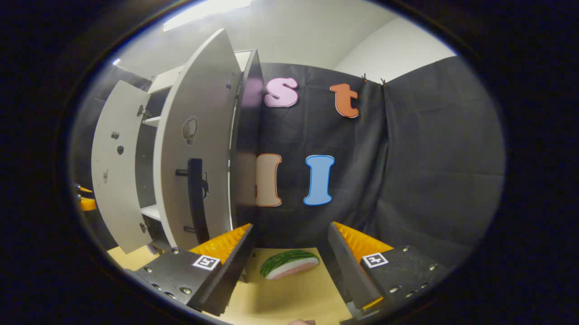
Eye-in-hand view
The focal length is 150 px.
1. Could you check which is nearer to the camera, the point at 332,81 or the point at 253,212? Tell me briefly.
The closer one is the point at 253,212.
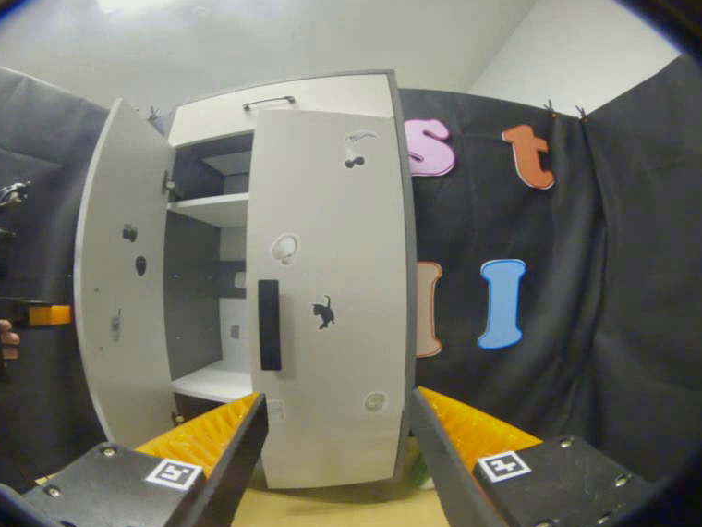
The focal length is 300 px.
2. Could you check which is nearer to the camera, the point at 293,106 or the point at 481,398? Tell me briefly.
The closer one is the point at 293,106.
